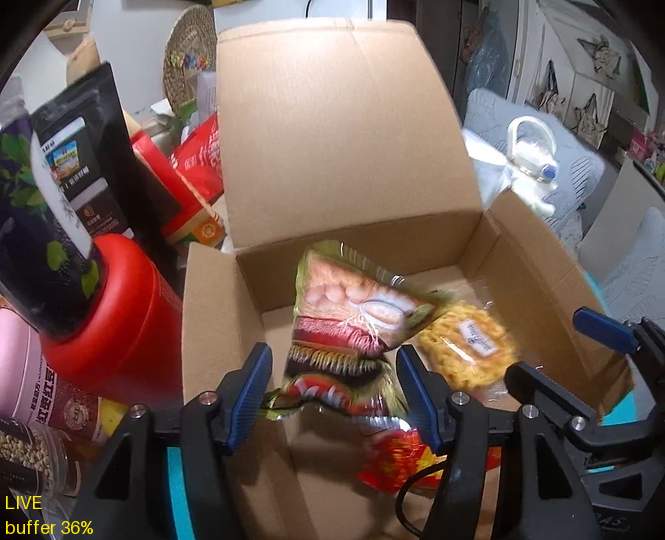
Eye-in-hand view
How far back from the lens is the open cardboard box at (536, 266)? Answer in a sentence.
It's 16.3 centimetres away.

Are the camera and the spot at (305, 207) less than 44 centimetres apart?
yes

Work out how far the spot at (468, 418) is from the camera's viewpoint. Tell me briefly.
Approximately 6.2 centimetres.

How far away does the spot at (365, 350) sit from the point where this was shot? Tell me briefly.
9.4 centimetres or so.

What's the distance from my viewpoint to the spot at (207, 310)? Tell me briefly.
Maybe 12.7 centimetres.

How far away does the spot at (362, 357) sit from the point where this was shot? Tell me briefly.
Around 9.3 centimetres.

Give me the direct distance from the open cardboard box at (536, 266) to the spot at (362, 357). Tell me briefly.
Roughly 18.1 centimetres in a straight line.

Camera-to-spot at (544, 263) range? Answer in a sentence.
The spot at (544, 263) sits about 15.6 centimetres away.

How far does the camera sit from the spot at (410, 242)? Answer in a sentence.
The spot at (410, 242) sits about 22.0 centimetres away.

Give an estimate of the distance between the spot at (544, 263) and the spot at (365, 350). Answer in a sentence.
They're about 17.9 centimetres apart.

